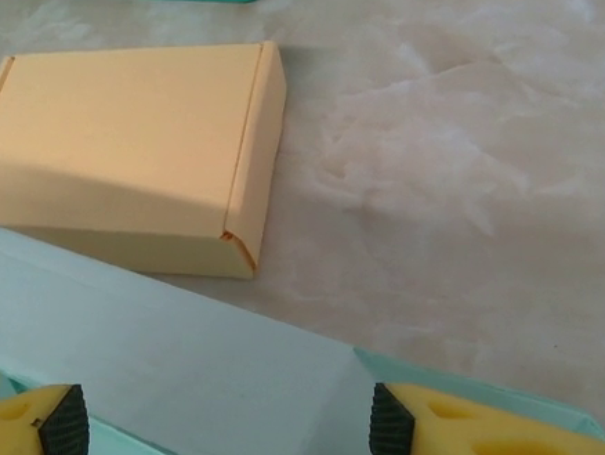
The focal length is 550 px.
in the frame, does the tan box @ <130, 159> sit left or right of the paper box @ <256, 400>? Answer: Left.
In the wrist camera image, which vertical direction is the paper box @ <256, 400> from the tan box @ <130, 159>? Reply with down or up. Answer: Down.
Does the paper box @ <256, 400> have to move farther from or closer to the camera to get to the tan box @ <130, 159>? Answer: Farther.
